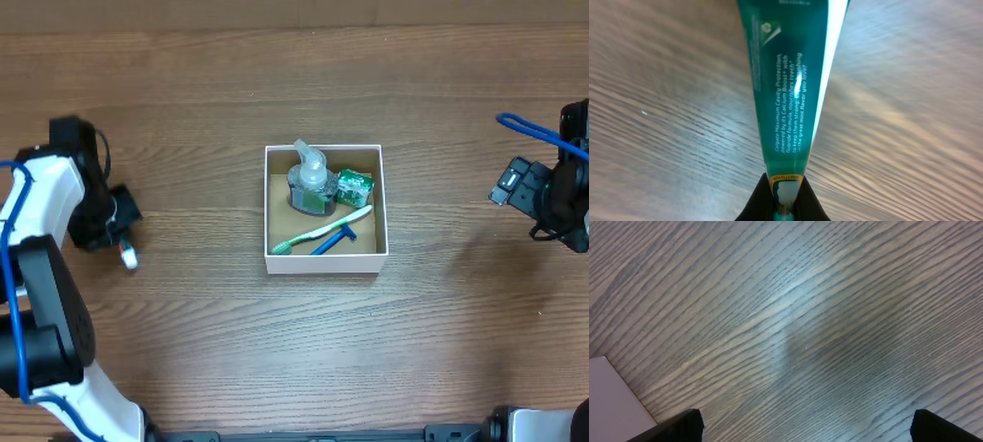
tool tip to the container at <608, 403> along axis: 10.4 centimeters.
the container at <608, 403> left/right of gripper: Left.
